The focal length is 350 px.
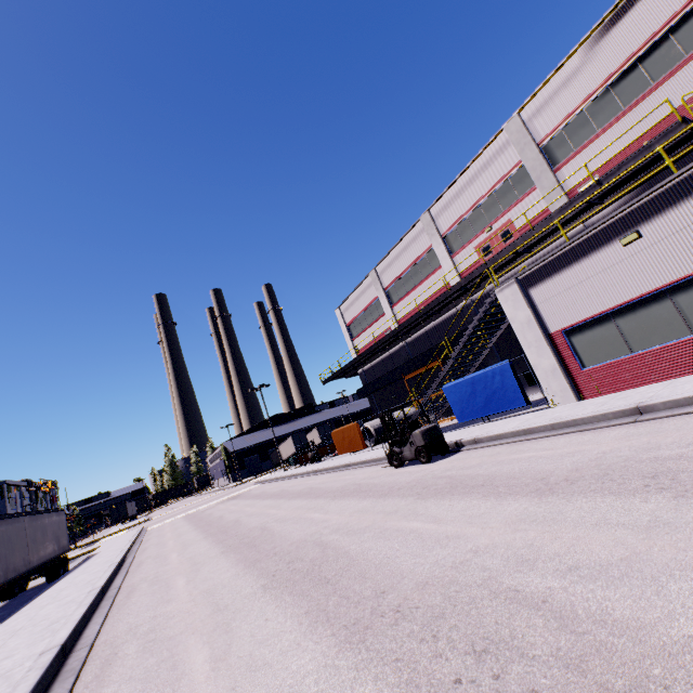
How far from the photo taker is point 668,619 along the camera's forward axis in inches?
96.8

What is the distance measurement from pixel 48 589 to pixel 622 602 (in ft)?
64.4

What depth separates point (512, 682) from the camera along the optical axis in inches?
95.3

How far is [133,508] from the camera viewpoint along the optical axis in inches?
2842

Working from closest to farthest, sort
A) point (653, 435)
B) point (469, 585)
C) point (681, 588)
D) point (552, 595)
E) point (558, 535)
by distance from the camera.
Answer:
point (681, 588), point (552, 595), point (469, 585), point (558, 535), point (653, 435)

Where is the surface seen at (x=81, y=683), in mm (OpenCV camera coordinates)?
(-3764, 4795, 4926)

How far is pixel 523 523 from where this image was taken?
480cm

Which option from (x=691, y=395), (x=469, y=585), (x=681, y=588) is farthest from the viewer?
(x=691, y=395)

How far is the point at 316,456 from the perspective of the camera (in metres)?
33.8

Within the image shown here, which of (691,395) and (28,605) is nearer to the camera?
(691,395)

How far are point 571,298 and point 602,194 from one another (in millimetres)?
7644

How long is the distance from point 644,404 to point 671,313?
3.93m

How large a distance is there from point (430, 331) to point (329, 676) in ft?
87.1

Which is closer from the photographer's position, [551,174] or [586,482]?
[586,482]

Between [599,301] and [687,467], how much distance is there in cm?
798

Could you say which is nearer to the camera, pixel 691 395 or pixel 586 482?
pixel 586 482

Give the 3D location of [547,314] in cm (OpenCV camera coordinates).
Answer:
(729, -116, 1257)

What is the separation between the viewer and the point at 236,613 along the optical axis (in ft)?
17.6

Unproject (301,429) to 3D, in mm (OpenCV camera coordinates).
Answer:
(-9889, 18229, 76250)

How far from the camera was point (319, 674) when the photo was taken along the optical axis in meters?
3.26

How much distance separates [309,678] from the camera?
325 centimetres

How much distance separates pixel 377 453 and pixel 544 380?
10128mm

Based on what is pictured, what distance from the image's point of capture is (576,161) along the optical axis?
1777 cm
